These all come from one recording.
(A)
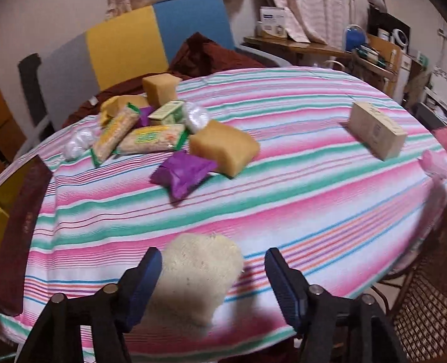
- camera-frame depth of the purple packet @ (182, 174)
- 0.189 m
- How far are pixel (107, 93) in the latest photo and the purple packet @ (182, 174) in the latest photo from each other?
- 0.912 m
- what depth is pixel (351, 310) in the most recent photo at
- 0.055 m
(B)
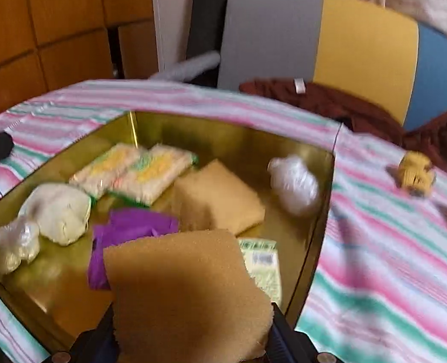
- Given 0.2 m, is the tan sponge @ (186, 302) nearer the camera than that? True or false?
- True
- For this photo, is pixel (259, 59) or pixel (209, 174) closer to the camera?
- Pixel (209, 174)
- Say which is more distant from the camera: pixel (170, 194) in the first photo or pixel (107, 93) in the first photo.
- Pixel (107, 93) in the first photo
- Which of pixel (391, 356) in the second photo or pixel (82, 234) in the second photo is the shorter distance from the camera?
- Pixel (391, 356) in the second photo
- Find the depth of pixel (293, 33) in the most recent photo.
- 0.855 m
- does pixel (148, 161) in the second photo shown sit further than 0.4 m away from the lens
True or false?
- False
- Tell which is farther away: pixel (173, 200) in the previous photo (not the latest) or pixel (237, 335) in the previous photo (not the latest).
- Pixel (173, 200) in the previous photo (not the latest)
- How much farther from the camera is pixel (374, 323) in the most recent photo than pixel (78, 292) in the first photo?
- 0.031 m
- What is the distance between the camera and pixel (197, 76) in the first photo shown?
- 0.799 m
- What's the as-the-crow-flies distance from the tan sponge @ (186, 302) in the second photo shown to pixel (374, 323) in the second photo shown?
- 0.164 m
